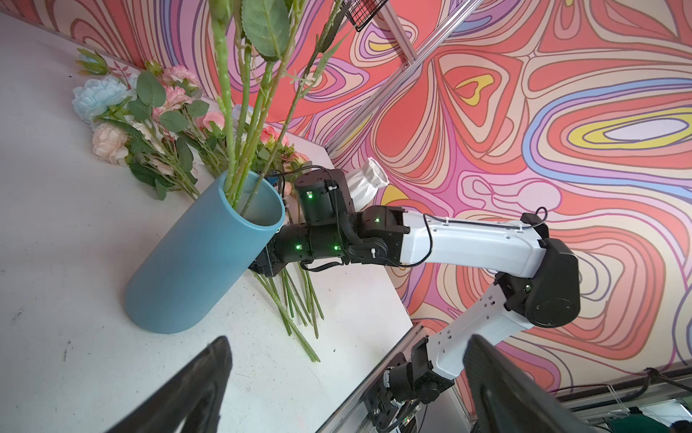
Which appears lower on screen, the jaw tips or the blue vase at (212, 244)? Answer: the jaw tips
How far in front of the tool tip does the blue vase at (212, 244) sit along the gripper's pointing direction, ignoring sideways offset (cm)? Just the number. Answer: 12.1
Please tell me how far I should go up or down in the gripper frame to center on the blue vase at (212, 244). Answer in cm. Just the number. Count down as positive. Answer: 3.5
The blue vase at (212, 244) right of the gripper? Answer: no
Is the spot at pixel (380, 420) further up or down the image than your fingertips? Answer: down
